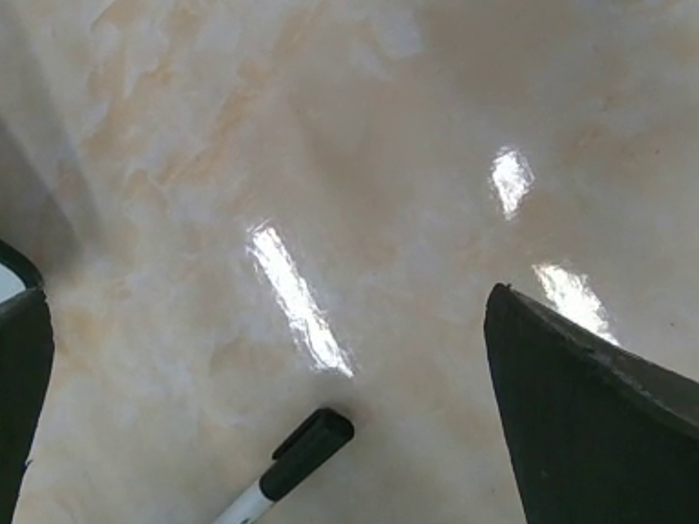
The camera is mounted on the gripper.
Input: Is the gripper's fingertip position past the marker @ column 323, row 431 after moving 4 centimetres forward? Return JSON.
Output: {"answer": true}
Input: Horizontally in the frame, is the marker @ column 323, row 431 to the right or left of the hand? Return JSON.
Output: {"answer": "right"}
